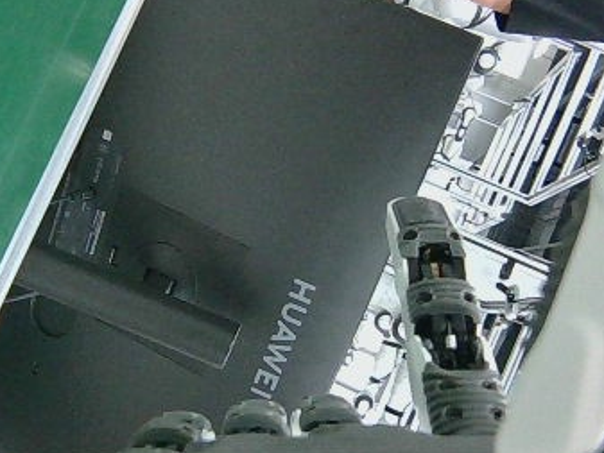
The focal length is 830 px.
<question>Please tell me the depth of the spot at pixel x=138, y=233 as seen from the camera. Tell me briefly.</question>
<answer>The camera is separated from the spot at pixel x=138, y=233 by 65.8 centimetres.</answer>
